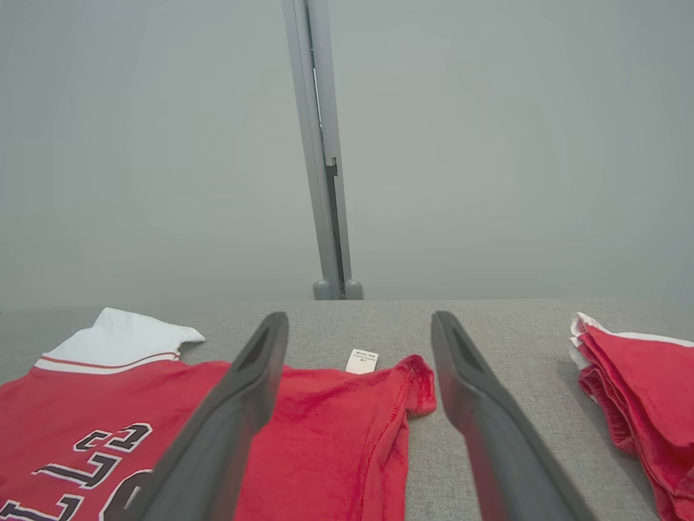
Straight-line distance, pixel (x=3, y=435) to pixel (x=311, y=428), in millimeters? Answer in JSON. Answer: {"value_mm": 267}
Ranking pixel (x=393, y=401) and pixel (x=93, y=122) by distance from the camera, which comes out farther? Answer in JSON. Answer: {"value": "pixel (x=93, y=122)"}
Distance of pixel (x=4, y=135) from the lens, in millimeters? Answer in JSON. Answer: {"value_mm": 787}
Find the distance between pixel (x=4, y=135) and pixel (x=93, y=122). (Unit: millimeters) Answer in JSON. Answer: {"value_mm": 237}
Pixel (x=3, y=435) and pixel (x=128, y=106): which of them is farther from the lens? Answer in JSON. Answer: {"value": "pixel (x=128, y=106)"}
